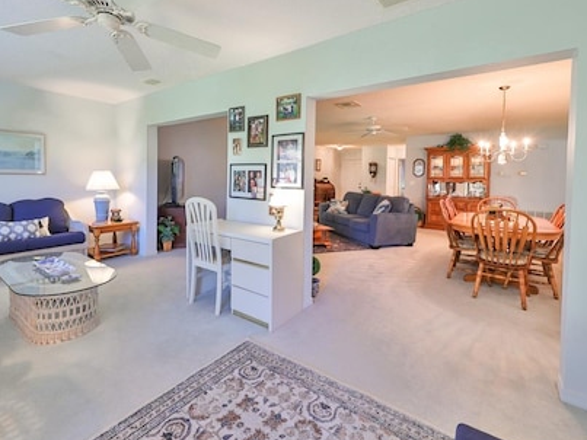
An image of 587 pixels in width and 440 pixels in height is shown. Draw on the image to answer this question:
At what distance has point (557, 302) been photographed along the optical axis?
128 inches

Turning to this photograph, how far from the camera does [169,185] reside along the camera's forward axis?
5.56 m

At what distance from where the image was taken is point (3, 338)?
2.42 meters

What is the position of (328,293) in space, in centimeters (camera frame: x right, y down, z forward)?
(36, 73, 343)

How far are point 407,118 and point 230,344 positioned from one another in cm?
451

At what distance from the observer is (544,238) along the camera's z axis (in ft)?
10.5

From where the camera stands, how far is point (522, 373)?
6.98 ft

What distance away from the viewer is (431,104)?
4187 millimetres

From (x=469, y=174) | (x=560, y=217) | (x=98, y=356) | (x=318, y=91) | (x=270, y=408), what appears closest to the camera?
(x=270, y=408)

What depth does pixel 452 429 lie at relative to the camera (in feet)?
5.53

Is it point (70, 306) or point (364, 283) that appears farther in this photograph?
point (364, 283)

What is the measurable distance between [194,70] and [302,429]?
3376 millimetres

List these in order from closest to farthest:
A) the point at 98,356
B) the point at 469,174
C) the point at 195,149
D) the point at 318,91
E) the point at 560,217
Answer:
1. the point at 98,356
2. the point at 318,91
3. the point at 560,217
4. the point at 195,149
5. the point at 469,174

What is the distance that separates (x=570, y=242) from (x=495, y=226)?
1475 millimetres

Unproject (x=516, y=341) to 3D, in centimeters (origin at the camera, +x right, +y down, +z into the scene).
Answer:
(166, 88, 250)

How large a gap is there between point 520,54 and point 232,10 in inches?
72.2

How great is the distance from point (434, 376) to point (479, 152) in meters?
6.13

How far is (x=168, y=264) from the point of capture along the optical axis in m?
4.41

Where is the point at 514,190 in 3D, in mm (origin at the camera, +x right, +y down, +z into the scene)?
(4768, -714, 6835)

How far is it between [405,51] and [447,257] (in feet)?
12.1

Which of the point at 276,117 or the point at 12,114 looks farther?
the point at 12,114

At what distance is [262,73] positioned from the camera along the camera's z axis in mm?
3024
